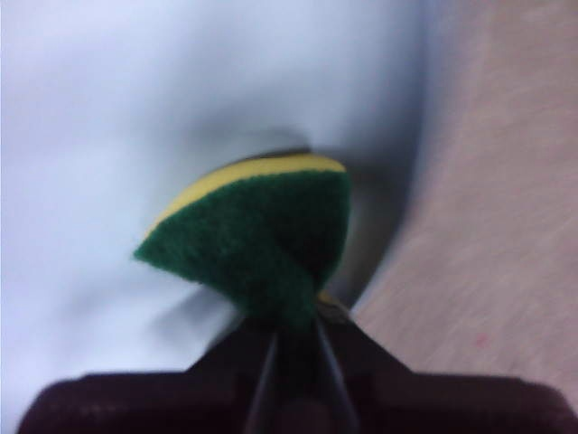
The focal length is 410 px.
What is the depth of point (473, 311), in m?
0.312
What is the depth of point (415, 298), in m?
0.297
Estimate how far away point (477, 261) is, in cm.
31.6
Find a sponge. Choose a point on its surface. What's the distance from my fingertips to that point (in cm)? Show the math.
Where the fingertips would meet: pixel (295, 294), depth ≈ 13.4 cm
Sponge: pixel (256, 231), depth ≈ 13.8 cm
Forward = object depth - fingertip depth = 13.8 - 13.4 = 0.4 cm
Right of the fingertips ≈ -1.4 cm
Down from the fingertips ≈ -2.1 cm
Total distance = √(forward² + right² + down²) = √(0.4² + (-1.4)² + (-2.1)²) = 2.6 cm
